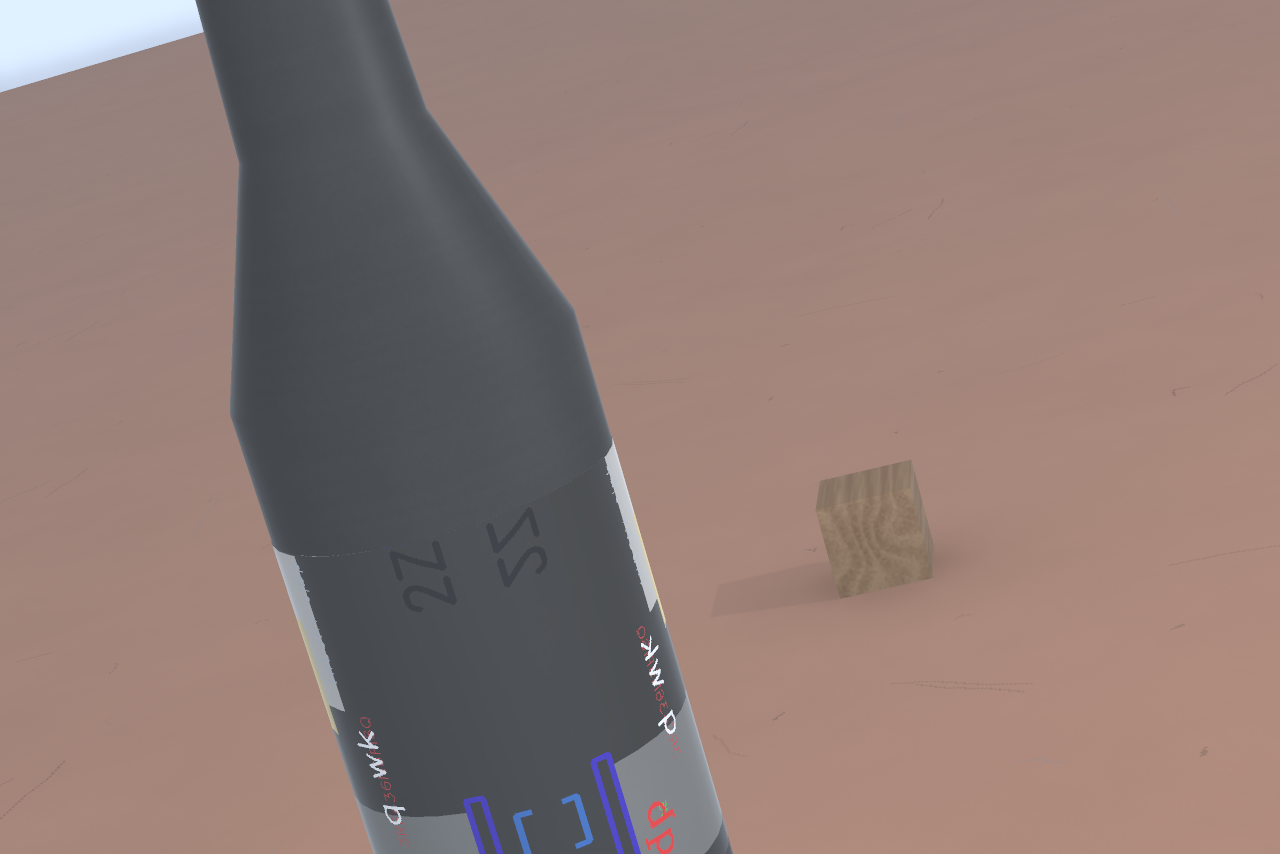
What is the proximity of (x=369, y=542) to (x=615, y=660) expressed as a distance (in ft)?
0.151

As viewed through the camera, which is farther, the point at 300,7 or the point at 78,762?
the point at 78,762

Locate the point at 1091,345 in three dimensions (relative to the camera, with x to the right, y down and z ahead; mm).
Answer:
(147, -26, 868)

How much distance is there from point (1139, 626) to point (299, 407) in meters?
0.266

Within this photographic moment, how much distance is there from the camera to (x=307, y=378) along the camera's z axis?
42.2 centimetres

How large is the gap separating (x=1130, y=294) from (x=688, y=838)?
505 millimetres

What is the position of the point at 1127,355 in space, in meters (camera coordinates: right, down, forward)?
(0.154, -0.023, 0.844)

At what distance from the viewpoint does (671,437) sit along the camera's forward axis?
90.3 cm

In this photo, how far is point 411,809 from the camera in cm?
44.1

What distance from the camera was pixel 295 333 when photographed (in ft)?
1.389

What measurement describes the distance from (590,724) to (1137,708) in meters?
0.182

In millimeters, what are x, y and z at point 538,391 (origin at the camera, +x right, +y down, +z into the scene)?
(-16, -6, 428)

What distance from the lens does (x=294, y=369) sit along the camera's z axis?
0.424 metres

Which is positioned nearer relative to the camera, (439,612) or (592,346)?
(439,612)

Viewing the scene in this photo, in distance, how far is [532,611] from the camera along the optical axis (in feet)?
1.410

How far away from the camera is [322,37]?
420 millimetres

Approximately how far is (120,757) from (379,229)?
35.4cm

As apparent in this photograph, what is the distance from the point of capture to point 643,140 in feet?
5.164

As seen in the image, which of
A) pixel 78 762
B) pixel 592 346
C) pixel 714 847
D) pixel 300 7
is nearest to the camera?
pixel 300 7

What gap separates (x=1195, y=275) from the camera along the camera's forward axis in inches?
36.09

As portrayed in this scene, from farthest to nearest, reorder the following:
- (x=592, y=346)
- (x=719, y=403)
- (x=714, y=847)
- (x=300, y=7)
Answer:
1. (x=592, y=346)
2. (x=719, y=403)
3. (x=714, y=847)
4. (x=300, y=7)

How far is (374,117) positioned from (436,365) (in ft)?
0.135
